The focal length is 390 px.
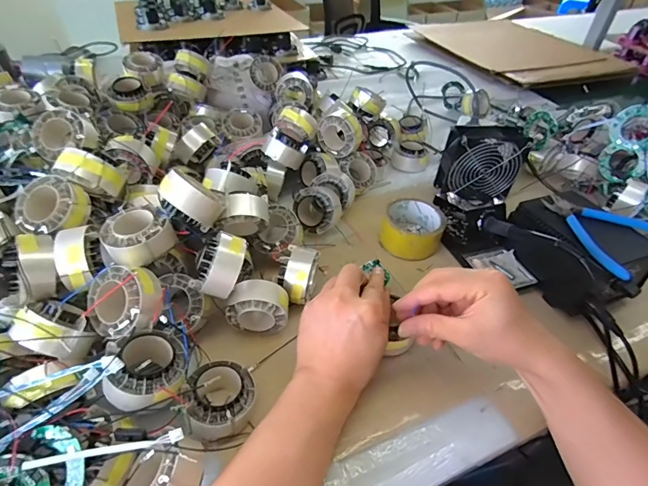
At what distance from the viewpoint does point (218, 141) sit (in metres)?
0.61

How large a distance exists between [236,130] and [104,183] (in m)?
0.29

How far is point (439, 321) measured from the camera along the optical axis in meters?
0.37

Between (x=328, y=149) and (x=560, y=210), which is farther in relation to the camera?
(x=328, y=149)

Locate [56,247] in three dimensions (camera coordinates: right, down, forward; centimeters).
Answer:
(-25.7, 0.4, 37.4)

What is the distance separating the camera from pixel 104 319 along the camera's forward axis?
363 mm

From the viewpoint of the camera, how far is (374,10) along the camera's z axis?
2.03 m

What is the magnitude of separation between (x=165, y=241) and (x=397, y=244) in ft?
0.97

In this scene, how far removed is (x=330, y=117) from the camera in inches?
23.64

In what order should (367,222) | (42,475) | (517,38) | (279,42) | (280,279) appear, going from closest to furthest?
(42,475) → (280,279) → (367,222) → (279,42) → (517,38)

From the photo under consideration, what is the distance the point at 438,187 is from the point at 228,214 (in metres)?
0.39

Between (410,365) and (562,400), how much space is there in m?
0.14

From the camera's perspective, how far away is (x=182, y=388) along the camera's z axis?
14.01 inches

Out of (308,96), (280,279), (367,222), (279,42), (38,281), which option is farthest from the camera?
(279,42)

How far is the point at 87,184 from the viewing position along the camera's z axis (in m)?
0.41

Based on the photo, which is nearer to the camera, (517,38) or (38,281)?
(38,281)

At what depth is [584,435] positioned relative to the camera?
0.34 m

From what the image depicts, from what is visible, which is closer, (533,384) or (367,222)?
(533,384)

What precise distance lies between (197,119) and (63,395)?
1.554 ft

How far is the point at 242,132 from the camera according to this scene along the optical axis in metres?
0.66

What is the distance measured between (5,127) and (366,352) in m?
0.58

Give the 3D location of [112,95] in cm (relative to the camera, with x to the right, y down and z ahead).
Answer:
(-33.5, -23.3, 61.6)

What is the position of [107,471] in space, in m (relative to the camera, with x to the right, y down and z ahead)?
(-0.169, 0.178, 0.305)
